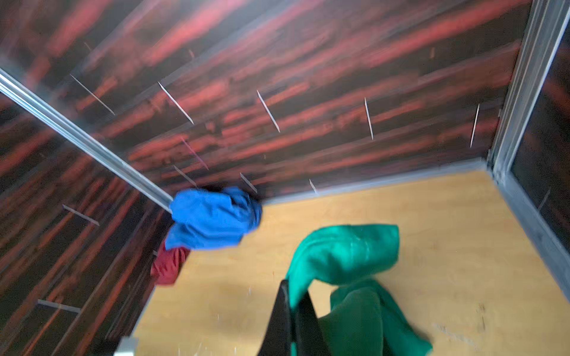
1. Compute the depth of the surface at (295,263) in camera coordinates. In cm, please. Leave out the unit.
9.2
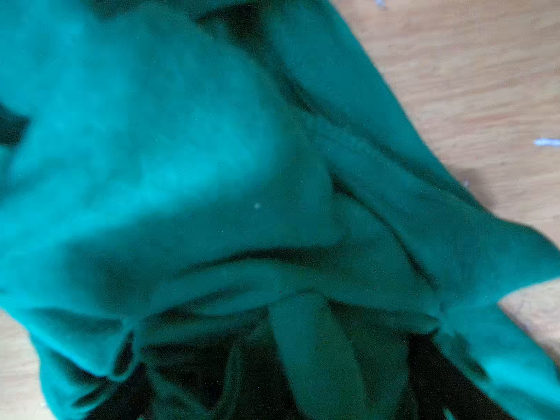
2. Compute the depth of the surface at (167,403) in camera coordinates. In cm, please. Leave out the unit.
6.7
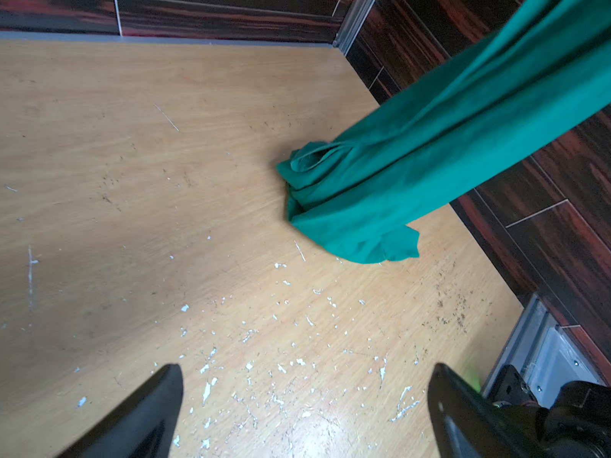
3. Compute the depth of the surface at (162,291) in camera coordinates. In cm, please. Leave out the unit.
26.9
